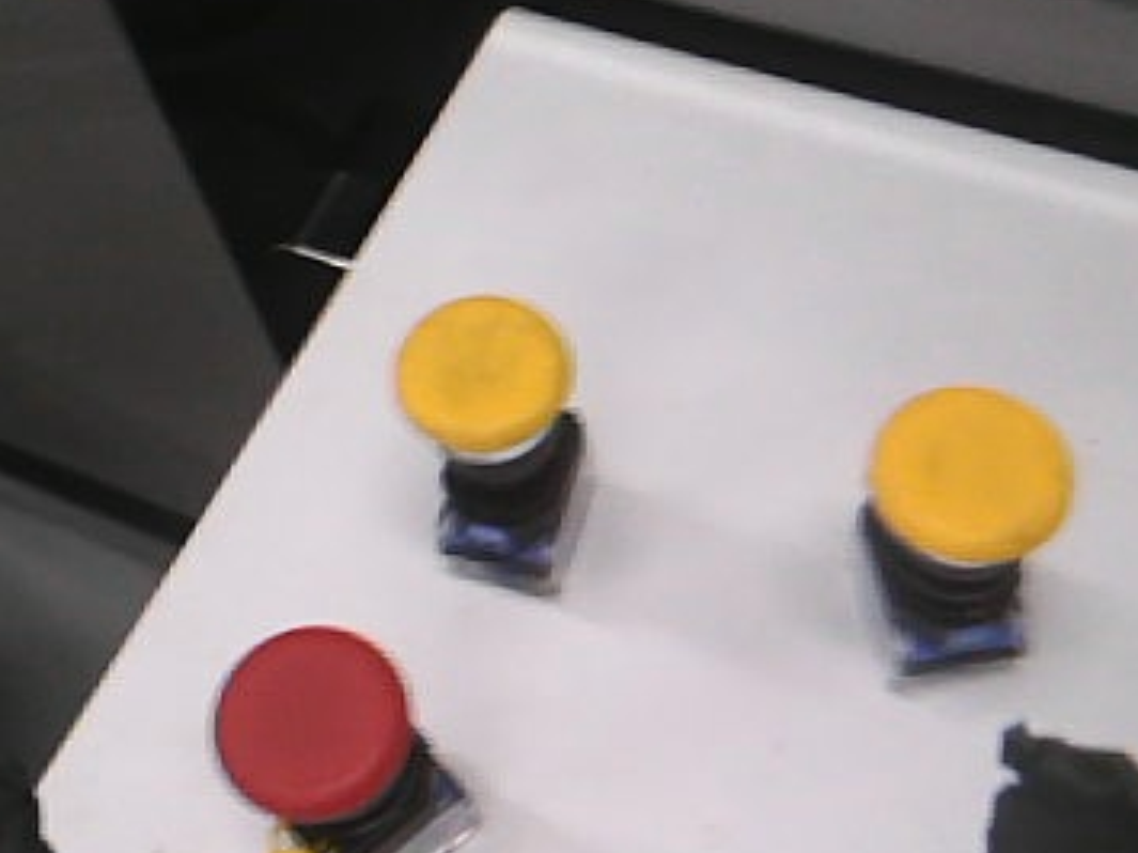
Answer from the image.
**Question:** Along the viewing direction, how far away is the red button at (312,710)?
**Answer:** 292 millimeters.

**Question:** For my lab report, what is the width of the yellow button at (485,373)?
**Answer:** 35 millimeters.

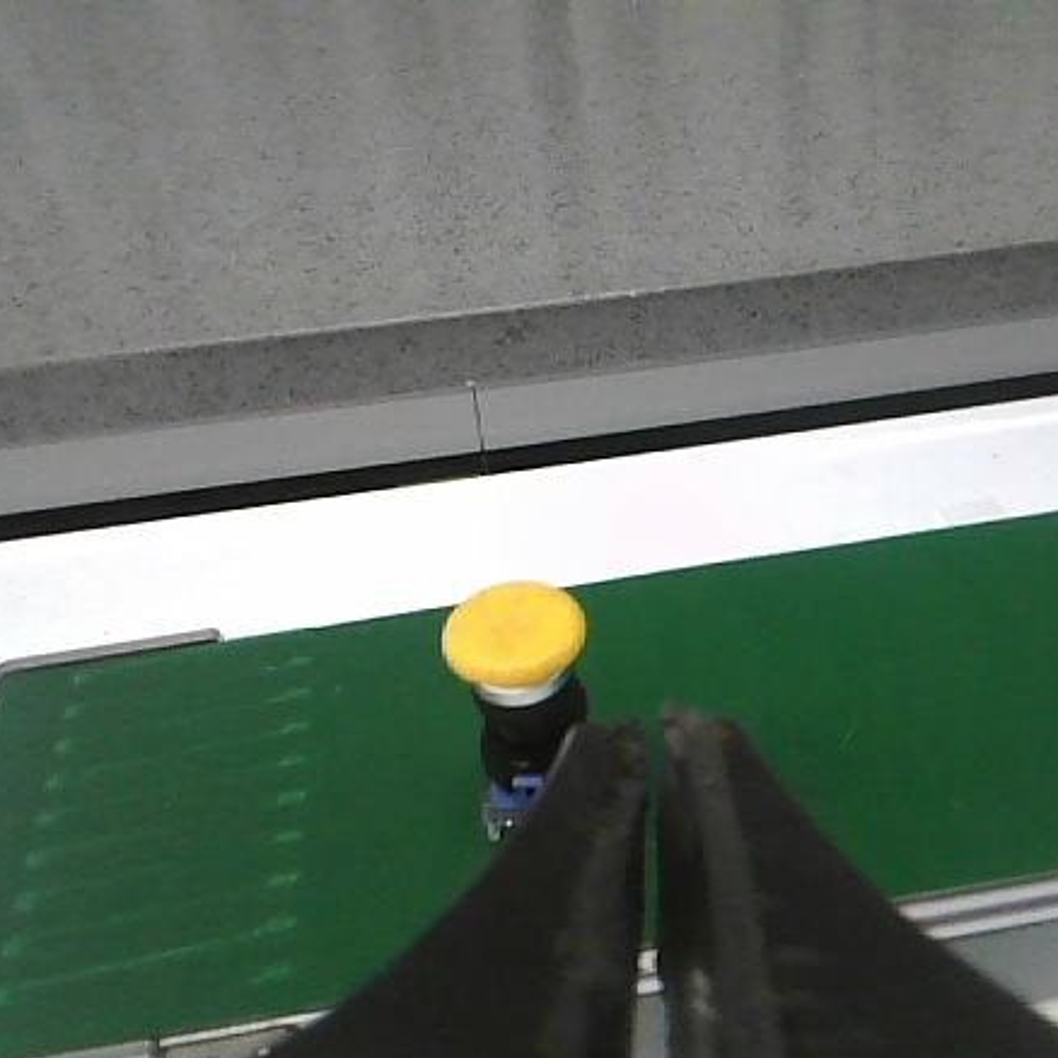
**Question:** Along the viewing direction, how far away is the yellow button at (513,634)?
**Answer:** 312 millimeters.

